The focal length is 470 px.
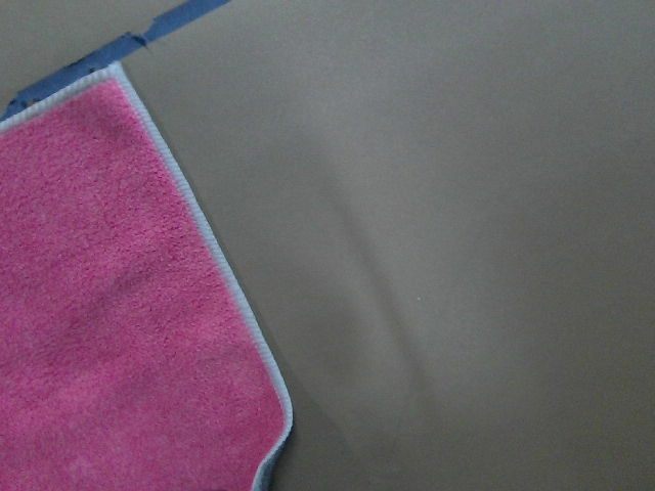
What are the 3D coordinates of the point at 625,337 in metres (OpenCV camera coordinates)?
(0.156, 0.049, 0.247)

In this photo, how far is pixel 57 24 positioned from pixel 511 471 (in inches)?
13.04

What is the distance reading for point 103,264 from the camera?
0.242m

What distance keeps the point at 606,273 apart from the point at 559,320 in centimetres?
3.5

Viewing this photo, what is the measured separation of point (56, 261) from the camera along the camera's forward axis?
0.242 m

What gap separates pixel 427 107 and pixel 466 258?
8.0 cm

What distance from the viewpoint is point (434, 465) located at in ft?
0.814

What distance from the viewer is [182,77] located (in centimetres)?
24.3

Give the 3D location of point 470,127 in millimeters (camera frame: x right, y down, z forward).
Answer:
(73, -60, 244)

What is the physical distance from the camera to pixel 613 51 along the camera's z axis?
24.4 cm

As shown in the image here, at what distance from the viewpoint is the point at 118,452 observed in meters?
0.245

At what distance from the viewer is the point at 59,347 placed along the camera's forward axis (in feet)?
0.796

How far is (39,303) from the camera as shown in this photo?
0.242m

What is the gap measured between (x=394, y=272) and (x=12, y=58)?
0.743ft

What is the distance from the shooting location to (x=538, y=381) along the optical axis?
0.247 meters

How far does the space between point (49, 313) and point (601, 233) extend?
28.8 cm

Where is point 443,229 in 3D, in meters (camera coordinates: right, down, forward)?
(0.060, -0.007, 0.246)

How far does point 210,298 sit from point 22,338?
0.323ft
